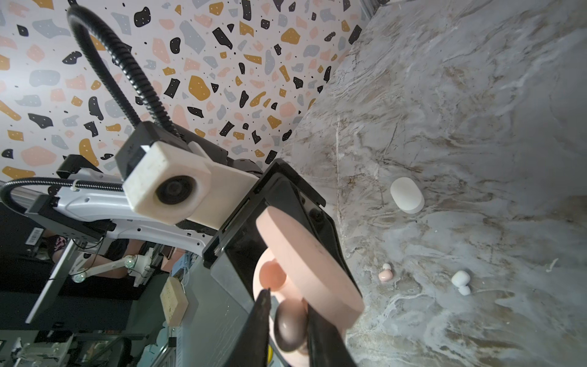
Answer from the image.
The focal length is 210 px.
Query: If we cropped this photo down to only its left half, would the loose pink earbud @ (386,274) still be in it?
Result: no
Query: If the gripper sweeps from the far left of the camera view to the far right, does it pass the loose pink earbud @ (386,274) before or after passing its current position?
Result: after
